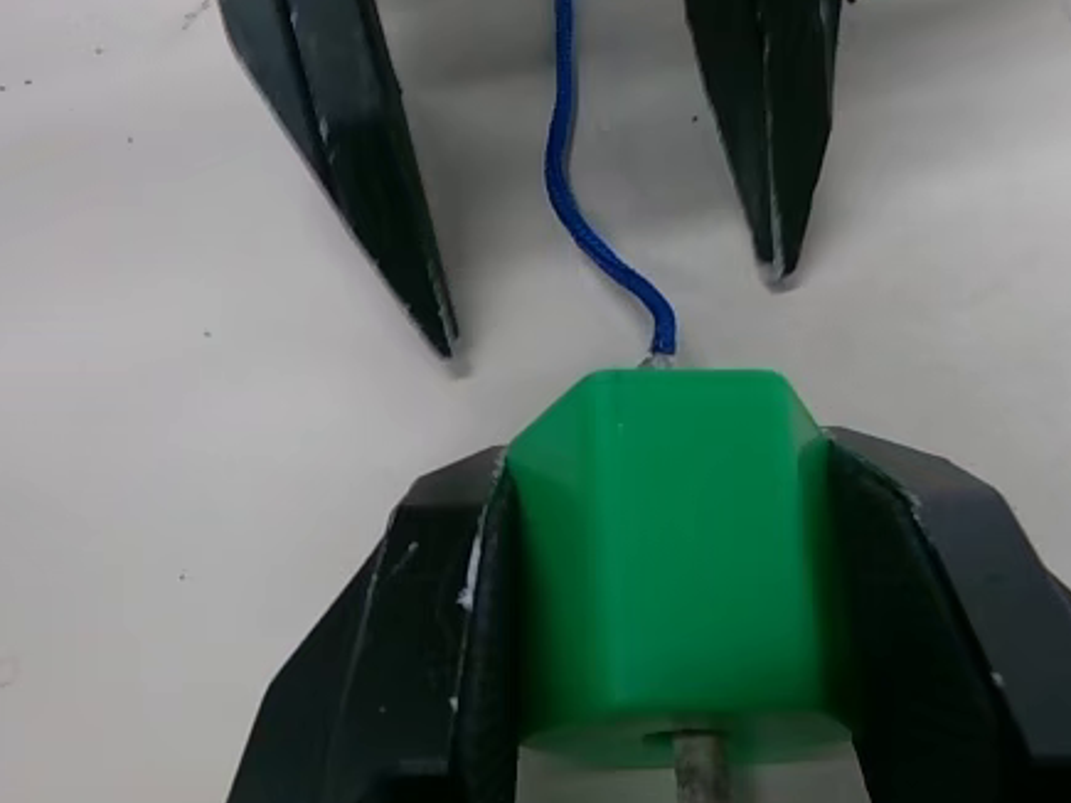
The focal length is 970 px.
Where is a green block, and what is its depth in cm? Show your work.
Location: (670, 486)
Edges: (666, 370), (686, 727)
Apparent size = √((686 − 666)² + (727 − 370)²) = 358 px
True size ≈ 2.9 cm
Distance from the camera = focal length × true size / apparent size = 970 × 2.9 / 358 = 7.9 cm
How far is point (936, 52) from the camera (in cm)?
13.7
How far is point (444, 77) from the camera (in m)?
0.142
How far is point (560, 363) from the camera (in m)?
0.117
